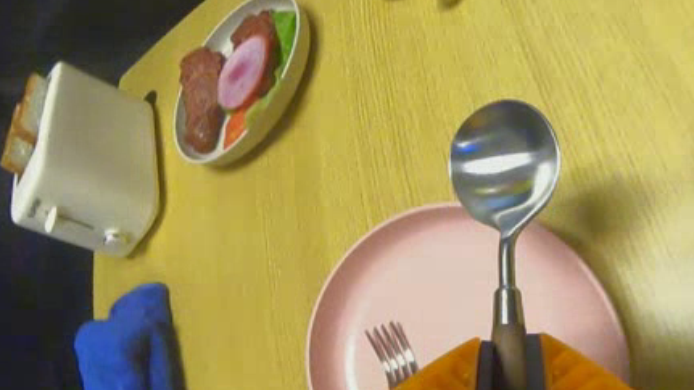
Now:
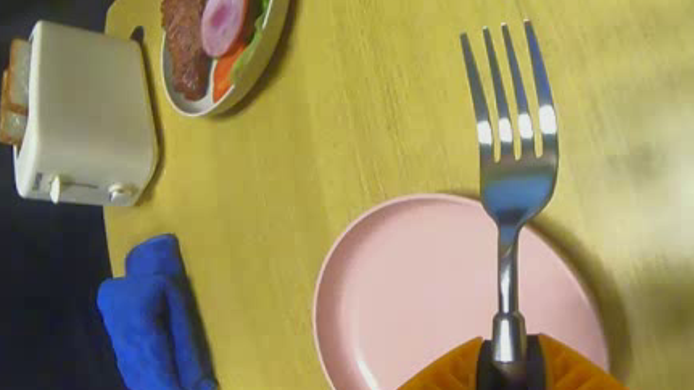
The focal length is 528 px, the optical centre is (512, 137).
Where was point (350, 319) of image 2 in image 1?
[344, 349]
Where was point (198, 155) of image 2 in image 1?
[200, 208]
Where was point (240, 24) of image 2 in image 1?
[258, 79]
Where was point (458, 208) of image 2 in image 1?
[463, 224]
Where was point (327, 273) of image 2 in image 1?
[324, 301]
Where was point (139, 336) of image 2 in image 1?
[114, 375]
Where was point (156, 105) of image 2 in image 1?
[163, 161]
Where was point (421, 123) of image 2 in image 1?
[429, 159]
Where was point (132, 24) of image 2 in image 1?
[146, 88]
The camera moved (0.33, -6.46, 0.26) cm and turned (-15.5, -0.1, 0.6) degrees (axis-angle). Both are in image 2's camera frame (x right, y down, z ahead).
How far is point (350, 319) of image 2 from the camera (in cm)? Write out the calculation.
Match in image 1: (344, 349)
Lens distortion: too large to triangulate
Estimated depth ≈ 31.5 cm
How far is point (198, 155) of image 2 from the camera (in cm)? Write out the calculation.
Match in image 1: (200, 208)
Lens distortion: too large to triangulate
Estimated depth ≈ 44.5 cm
